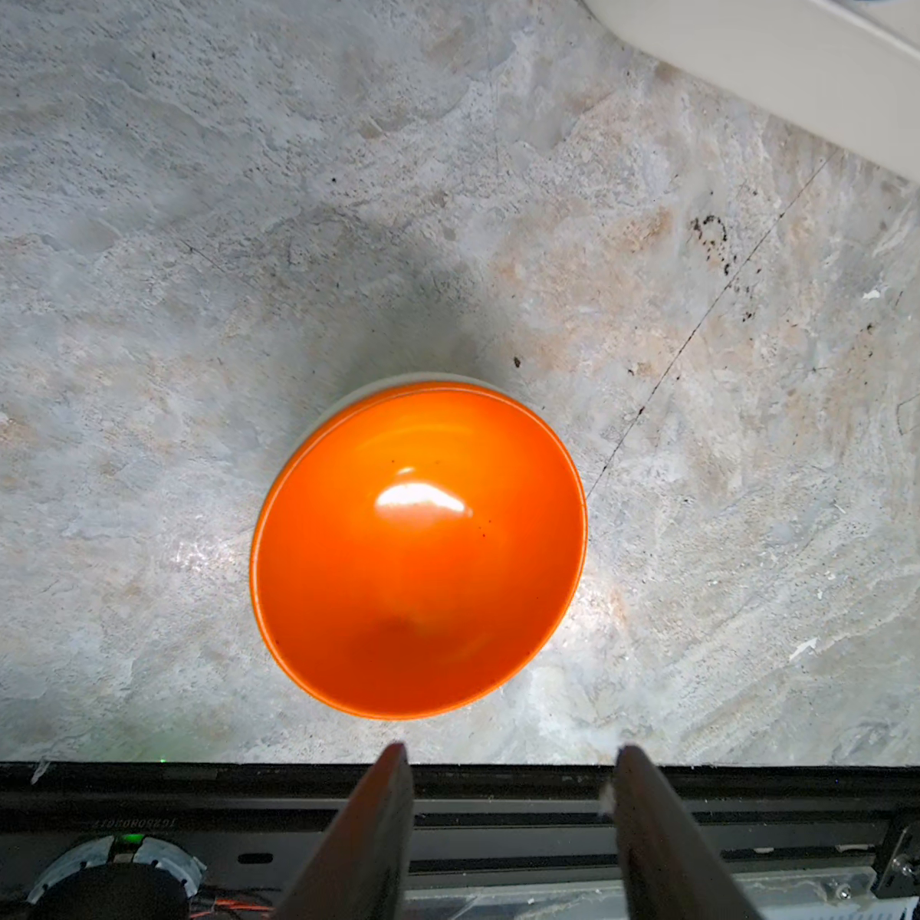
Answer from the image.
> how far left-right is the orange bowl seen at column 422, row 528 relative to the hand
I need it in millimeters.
left: 31 mm
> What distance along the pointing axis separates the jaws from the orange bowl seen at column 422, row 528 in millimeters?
around 103 mm
